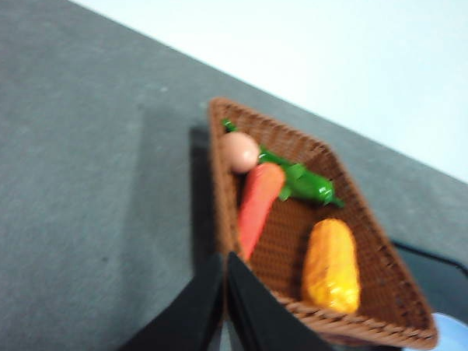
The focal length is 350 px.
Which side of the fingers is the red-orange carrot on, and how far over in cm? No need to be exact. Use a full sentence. The sideways correction needed to align the end effector with the red-orange carrot is 3 centimeters to the right.
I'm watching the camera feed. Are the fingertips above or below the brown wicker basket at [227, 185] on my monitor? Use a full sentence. In the photo, the fingertips are below the brown wicker basket at [227, 185].
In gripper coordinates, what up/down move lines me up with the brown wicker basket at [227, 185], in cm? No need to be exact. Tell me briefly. Shift 4 centimeters down.
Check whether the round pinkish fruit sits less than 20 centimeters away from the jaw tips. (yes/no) no
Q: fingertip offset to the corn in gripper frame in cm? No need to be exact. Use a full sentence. For the jaws to reach the corn, they need to travel 9 centimeters to the right, 10 centimeters down and 15 centimeters forward.
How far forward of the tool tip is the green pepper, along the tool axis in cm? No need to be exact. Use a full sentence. Along the tool axis, the green pepper sits beyond the tool tip by 28 centimeters.
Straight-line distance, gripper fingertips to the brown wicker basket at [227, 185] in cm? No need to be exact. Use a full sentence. The brown wicker basket sits 18 centimeters from the gripper's fingertips.
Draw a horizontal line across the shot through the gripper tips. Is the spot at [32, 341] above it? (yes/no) No.
